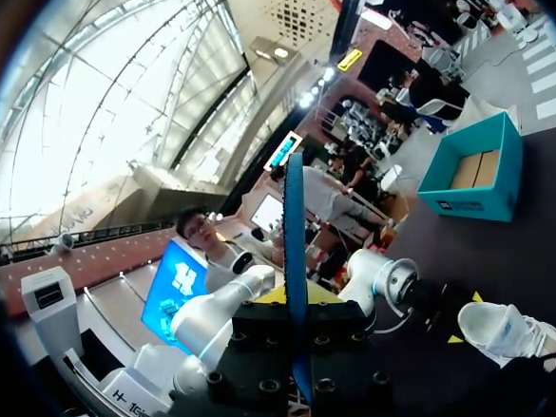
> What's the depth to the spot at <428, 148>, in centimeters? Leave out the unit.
245.7
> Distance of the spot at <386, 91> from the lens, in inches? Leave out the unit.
155.9
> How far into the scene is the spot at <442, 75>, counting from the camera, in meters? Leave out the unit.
2.207
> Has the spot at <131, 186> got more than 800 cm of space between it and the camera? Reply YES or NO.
NO
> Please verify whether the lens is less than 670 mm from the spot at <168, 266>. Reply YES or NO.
NO
